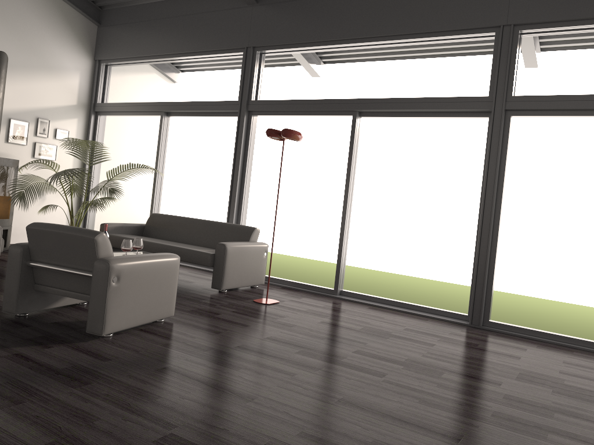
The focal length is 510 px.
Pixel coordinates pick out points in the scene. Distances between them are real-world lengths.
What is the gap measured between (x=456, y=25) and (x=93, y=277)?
4357mm

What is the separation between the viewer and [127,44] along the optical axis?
320 inches

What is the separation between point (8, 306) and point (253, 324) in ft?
6.03

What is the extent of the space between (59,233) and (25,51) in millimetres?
5237

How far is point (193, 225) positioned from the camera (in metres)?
6.64

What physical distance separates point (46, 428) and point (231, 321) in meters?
2.23

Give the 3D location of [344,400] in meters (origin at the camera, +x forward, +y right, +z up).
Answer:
(2.82, 0.26, -1.09)

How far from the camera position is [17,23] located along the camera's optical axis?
7.44m

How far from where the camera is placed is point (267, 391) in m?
2.82

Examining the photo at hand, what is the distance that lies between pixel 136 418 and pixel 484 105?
444cm

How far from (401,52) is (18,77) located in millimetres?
5658

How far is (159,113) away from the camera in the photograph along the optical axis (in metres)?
7.80

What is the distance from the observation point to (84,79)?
8444mm

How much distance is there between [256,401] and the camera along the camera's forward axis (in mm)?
2674

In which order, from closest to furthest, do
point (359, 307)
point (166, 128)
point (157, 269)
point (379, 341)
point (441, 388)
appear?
point (441, 388), point (157, 269), point (379, 341), point (359, 307), point (166, 128)

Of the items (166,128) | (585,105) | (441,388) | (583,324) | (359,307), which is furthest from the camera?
(166,128)

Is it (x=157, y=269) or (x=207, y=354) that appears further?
(x=157, y=269)

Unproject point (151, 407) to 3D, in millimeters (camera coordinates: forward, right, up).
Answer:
(2457, -697, -981)

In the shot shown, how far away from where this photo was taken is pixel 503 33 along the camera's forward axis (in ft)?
17.1

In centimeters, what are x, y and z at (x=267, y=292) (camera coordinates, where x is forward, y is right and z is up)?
(533, -31, -94)

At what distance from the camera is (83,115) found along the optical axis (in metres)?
8.49

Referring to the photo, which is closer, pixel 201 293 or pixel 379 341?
pixel 379 341

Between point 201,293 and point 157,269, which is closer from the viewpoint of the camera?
point 157,269
